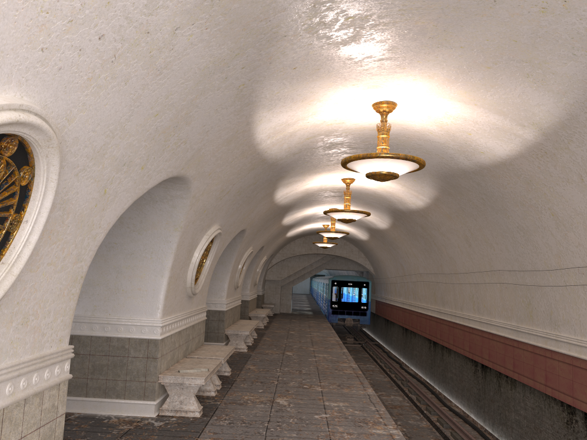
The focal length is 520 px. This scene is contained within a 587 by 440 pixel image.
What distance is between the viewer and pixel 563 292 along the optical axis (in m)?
7.40

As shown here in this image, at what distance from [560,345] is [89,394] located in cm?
653

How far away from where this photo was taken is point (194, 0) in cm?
305

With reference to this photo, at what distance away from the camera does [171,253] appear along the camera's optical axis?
6.75m

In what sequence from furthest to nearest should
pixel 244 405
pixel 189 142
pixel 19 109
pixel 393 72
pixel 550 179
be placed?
pixel 244 405, pixel 550 179, pixel 393 72, pixel 189 142, pixel 19 109

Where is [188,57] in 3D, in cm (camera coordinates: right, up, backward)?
(-72, 111, -357)

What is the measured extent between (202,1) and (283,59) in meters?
1.49

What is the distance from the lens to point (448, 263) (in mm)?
12560

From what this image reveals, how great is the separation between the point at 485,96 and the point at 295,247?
20126 millimetres

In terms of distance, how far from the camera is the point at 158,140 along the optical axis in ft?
14.0

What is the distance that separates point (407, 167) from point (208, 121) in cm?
250

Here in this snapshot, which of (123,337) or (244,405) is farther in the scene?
(244,405)

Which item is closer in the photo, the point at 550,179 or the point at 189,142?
the point at 189,142

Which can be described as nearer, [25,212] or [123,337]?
[25,212]

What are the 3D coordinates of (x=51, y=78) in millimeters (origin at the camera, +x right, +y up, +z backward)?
(-1220, 714, -2623)

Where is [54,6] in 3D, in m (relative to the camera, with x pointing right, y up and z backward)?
(-1.06, 0.95, -2.31)

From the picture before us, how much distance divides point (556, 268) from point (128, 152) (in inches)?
244

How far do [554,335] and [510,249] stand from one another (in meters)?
1.60

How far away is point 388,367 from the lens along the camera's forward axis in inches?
690

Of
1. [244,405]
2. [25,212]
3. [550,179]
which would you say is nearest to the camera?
[25,212]

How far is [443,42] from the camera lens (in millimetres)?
4668

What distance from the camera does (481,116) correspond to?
240 inches

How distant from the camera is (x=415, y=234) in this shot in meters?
13.9
